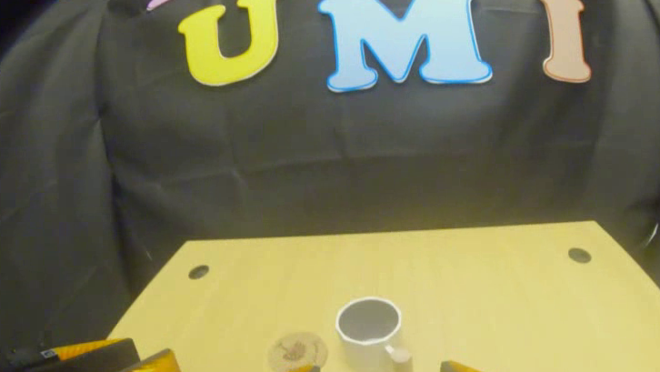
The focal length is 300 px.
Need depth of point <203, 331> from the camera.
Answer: Looks like 15.8 in.
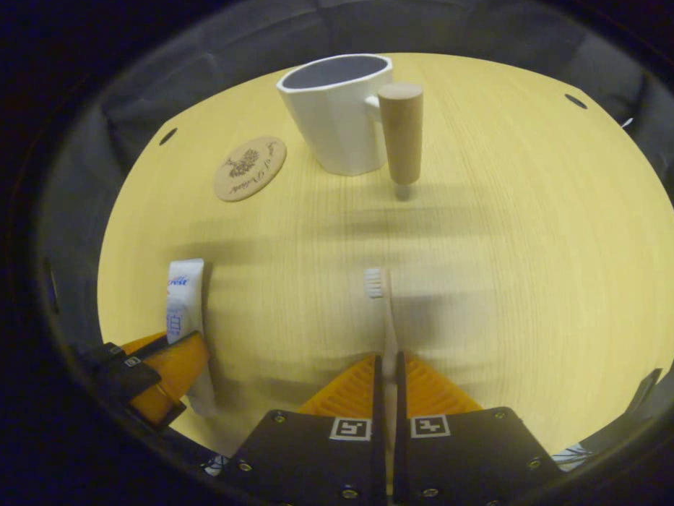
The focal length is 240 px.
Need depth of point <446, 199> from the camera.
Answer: Looks like 6.8 in.
